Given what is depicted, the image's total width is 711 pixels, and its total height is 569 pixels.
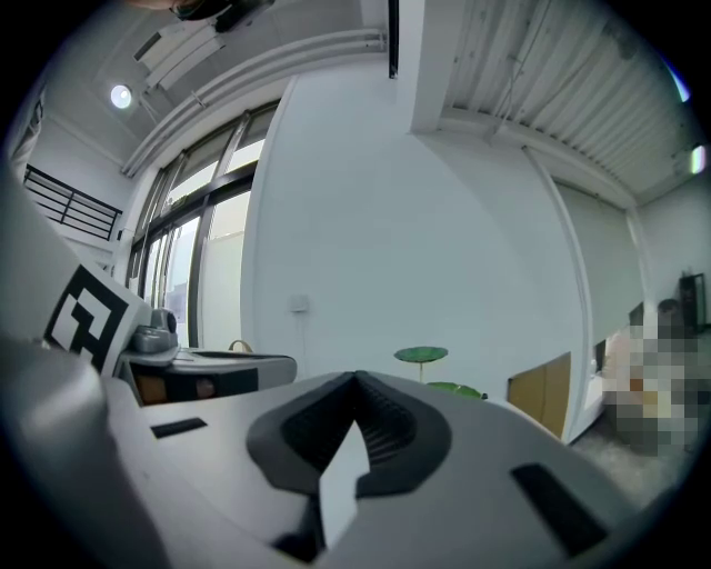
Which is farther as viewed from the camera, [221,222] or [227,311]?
[221,222]

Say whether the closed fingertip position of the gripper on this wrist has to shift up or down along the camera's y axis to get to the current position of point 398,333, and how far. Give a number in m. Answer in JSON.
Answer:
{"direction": "down", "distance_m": 0.171}

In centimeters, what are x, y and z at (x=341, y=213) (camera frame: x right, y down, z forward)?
(-8.4, -40.0, 87.8)

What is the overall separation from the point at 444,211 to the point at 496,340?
750 millimetres

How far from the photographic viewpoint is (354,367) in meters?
0.756

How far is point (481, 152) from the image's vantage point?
2.893 feet

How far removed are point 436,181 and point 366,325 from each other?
0.931 m

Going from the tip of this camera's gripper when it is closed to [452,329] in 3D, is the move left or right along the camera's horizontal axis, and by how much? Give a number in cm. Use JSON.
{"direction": "right", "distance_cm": 47.3}

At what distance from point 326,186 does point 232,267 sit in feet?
3.509

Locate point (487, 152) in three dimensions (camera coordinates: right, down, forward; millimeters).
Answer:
(997, -1024, 880)

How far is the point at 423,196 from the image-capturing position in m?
0.852

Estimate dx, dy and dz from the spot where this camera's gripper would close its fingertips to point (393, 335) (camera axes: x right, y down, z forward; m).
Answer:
(0.181, 0.177, 0.655)

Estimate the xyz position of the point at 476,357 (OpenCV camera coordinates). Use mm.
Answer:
(601, 358, 703)

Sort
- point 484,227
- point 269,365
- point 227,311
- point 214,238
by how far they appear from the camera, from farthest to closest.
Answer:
point 214,238 > point 227,311 > point 484,227 > point 269,365

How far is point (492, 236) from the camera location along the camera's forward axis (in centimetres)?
78.4

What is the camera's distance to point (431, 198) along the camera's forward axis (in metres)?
0.846

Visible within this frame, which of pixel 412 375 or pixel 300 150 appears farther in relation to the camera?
pixel 300 150

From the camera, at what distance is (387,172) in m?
0.895

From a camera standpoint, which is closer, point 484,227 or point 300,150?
point 484,227

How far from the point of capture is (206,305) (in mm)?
1266

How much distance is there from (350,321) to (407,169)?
0.961 metres

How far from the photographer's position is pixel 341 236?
0.859 meters

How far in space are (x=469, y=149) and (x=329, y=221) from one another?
118.4 centimetres

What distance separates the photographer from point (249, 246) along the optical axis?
89.8 cm

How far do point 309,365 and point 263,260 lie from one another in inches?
24.91

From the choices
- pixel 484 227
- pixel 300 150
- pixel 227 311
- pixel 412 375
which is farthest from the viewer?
pixel 227 311

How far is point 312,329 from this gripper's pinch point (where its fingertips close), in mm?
748
